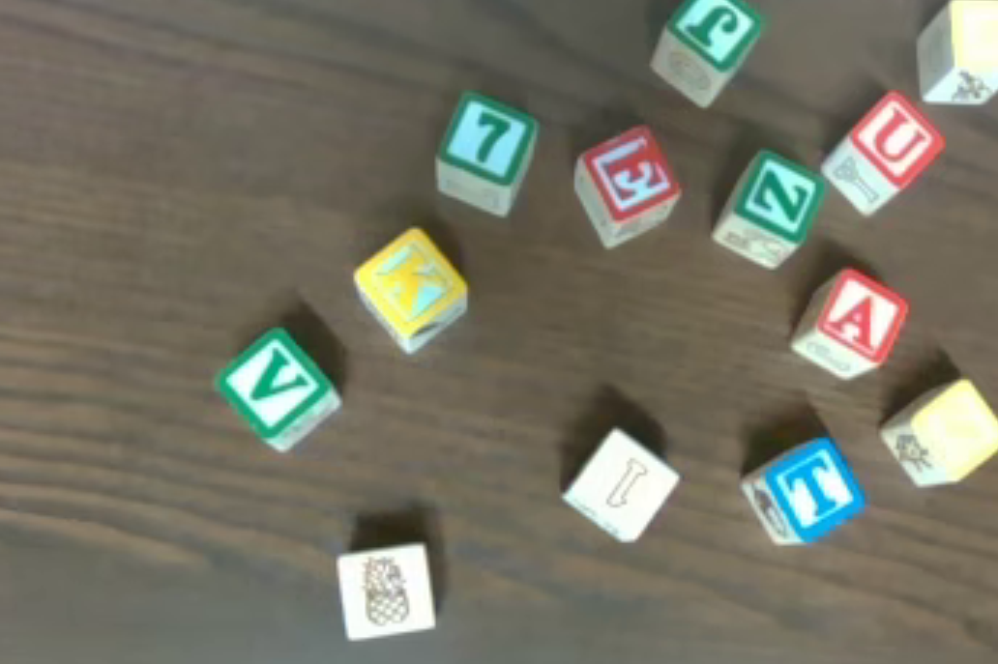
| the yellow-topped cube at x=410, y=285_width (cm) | 3.1 |
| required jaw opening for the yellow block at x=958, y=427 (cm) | 2.9 |
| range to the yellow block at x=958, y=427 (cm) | 36.1 |
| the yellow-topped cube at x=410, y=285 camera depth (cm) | 33.8 |
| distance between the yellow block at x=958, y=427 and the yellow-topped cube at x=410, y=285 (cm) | 21.3 |
